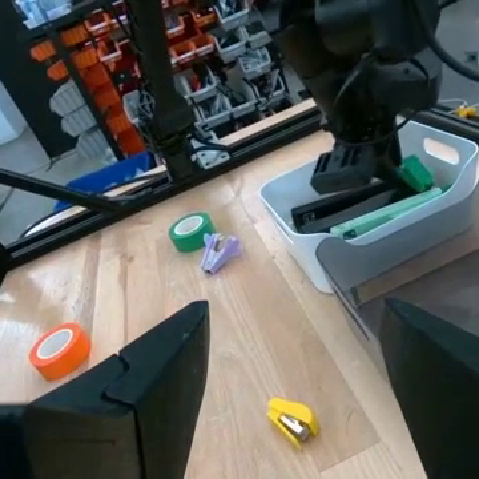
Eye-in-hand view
- Estimate the little yellow stapler's real width, not how big it looks in the image.
- 25 mm.
- Camera-to-little yellow stapler range?
- 314 mm.
- The little yellow stapler, length end to end?
- 39 mm.
